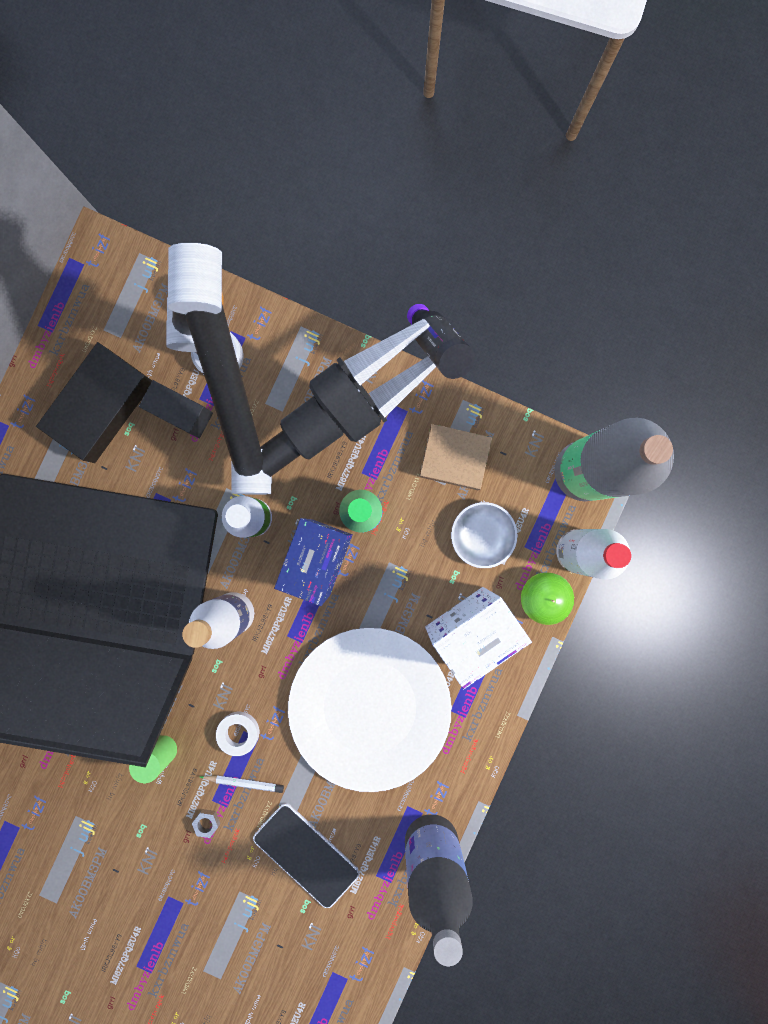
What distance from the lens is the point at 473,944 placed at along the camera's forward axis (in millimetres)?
2032

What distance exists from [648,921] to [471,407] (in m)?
1.56

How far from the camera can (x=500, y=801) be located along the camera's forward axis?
2040mm

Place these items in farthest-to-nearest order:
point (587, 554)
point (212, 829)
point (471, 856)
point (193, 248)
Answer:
point (471, 856)
point (212, 829)
point (587, 554)
point (193, 248)

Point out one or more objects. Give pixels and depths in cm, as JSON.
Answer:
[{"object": "laptop", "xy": [95, 615], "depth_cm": 114.4}]

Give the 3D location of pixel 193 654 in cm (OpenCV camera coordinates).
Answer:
(-27.1, 20.3, 115.6)

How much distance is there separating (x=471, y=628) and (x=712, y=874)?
149.1 centimetres

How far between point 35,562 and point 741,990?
6.530 ft

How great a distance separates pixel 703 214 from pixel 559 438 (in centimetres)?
125.3

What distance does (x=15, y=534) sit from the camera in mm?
1148

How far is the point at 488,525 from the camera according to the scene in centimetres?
115.6

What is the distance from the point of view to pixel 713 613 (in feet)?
6.72

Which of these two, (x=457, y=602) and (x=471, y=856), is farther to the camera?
(x=471, y=856)

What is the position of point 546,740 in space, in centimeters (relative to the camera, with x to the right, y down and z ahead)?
(40.9, 57.4, 204.3)

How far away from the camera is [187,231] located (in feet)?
6.79

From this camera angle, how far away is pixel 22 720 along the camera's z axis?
100.8 cm

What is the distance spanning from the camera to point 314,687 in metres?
1.15

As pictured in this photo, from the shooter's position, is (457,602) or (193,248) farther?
(457,602)
